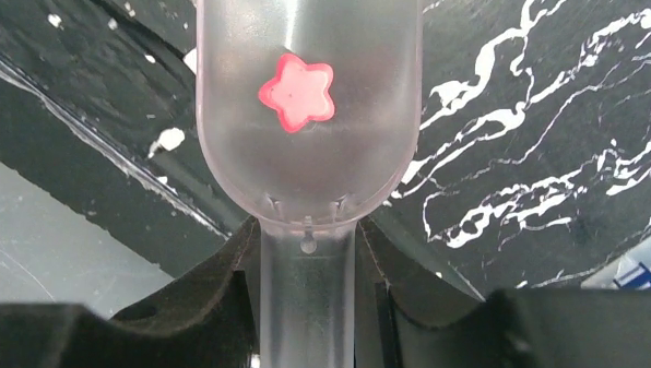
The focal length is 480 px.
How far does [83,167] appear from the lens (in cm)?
29.4

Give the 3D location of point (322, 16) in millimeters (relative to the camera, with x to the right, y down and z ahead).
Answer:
(-1, -45, 125)

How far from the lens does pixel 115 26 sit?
255 mm

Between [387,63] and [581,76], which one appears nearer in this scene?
[387,63]

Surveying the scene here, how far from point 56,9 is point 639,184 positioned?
0.412 meters

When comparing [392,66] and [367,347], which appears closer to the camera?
[367,347]

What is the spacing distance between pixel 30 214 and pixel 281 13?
26.9cm

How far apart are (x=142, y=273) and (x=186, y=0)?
20.0 centimetres

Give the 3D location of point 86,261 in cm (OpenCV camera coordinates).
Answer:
(-17.1, 5.5, 33.6)

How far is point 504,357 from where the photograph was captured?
0.118 ft

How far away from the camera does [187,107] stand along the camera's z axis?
0.285 m

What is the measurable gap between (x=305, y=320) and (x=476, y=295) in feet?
1.084

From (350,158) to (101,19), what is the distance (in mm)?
200

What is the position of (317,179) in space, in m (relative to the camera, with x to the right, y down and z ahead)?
(-0.002, -0.001, 0.121)

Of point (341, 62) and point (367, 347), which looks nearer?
point (367, 347)

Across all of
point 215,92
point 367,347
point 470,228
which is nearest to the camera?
point 367,347

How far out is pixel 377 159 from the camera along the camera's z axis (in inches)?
4.83

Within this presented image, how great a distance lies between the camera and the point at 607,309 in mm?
34

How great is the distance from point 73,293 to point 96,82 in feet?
0.562

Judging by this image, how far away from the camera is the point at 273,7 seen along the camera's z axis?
124 millimetres

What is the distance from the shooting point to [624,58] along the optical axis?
0.987ft

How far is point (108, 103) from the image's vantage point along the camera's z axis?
27.7cm

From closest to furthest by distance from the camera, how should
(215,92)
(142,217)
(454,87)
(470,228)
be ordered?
(215,92) → (454,87) → (142,217) → (470,228)
